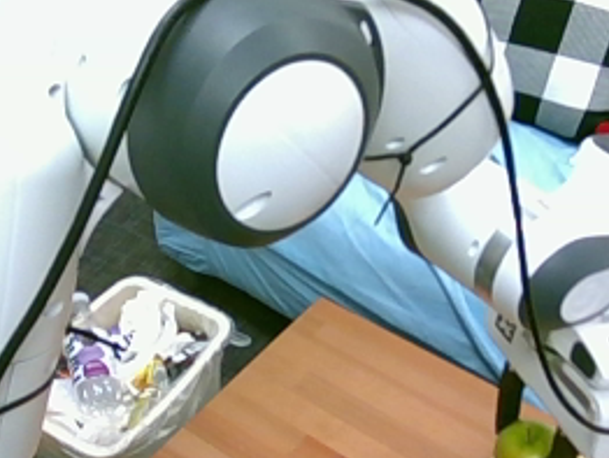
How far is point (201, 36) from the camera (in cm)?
33.6
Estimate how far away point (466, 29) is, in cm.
44.5
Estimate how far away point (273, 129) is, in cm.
33.8
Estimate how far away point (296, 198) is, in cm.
36.1
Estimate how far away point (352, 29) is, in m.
0.37
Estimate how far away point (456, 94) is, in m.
0.46
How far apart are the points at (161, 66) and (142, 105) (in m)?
0.02
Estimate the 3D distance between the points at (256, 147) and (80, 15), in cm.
10.6
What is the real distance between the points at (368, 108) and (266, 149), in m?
0.05
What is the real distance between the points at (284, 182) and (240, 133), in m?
0.03
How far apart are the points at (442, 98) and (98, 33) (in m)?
0.18
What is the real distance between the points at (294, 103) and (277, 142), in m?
0.01
